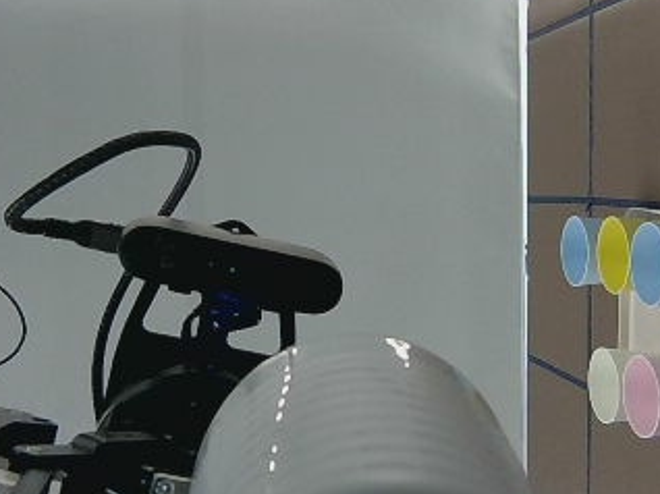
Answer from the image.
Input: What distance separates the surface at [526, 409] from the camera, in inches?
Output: 58.0 inches
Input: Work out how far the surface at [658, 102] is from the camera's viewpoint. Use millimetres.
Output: 1028 millimetres
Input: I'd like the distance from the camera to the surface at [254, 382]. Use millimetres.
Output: 211 millimetres
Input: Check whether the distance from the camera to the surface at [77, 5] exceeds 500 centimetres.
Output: no
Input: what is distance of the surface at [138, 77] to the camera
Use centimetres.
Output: 212.0 centimetres
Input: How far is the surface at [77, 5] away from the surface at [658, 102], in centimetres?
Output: 144.1 centimetres
